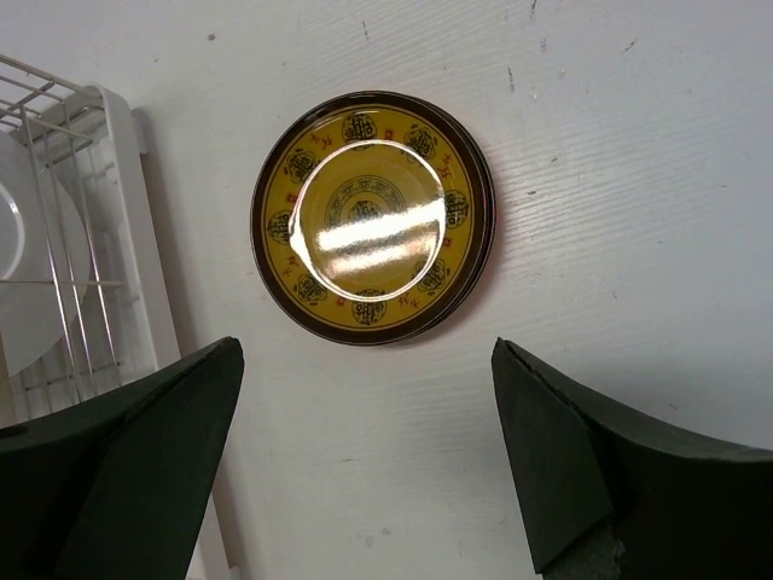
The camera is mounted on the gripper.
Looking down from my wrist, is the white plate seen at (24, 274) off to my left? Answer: Yes
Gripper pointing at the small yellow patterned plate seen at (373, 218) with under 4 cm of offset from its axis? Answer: No
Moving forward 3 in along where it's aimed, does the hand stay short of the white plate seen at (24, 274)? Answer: Yes
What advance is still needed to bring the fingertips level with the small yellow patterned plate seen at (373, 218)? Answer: 5.6 in
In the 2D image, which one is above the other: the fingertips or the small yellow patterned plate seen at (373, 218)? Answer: The small yellow patterned plate seen at (373, 218)
